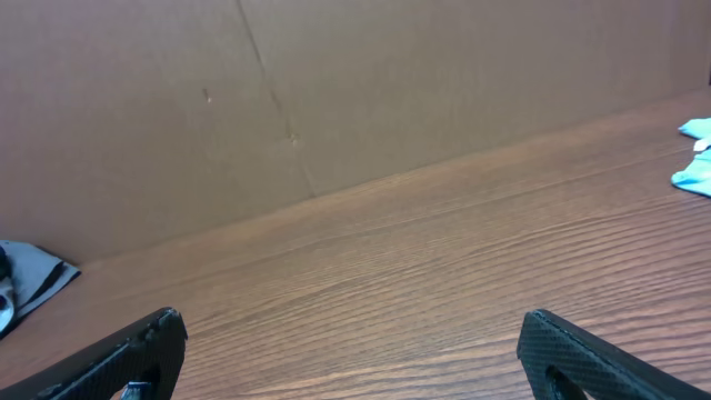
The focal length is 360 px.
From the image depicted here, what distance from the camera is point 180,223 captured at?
26.23 inches

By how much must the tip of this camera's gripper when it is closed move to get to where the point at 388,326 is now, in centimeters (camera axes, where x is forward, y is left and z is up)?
(24.0, -3.4, -8.4)

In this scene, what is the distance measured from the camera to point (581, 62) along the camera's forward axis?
1.803 ft

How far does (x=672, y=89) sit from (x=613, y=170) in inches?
10.54

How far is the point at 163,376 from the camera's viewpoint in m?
0.09

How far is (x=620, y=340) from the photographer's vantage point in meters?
0.26

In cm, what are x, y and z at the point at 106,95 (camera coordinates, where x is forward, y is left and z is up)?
(55.4, 38.2, 16.0)

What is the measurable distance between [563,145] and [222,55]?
527 mm

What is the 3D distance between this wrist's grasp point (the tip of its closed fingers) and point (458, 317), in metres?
0.25

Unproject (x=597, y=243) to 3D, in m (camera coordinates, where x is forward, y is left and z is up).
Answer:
(0.344, -0.236, -0.044)

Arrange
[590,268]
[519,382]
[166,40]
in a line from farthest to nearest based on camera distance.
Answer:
[166,40] → [590,268] → [519,382]

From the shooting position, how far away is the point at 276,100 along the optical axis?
0.57 meters

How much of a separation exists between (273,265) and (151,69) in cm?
34.9

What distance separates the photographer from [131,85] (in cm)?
54.9

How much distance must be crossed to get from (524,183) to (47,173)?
0.77m

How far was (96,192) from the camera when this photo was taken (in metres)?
0.63

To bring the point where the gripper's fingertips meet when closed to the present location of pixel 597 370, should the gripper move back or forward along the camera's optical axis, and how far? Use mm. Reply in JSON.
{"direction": "back", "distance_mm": 27}

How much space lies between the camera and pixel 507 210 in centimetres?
43.7

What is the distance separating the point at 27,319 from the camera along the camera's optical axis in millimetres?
574

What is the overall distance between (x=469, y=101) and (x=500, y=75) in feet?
0.20

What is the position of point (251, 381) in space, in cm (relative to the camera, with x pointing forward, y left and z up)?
(32.7, 9.2, -16.7)

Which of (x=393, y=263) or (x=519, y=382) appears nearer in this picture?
(x=519, y=382)

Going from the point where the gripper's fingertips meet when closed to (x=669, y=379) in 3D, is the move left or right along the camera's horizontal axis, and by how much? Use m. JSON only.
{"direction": "right", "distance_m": 0.053}

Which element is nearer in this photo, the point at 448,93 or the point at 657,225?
the point at 657,225

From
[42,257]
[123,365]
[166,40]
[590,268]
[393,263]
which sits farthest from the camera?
[42,257]

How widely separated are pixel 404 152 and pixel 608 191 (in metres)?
0.30

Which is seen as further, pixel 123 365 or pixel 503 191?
pixel 503 191
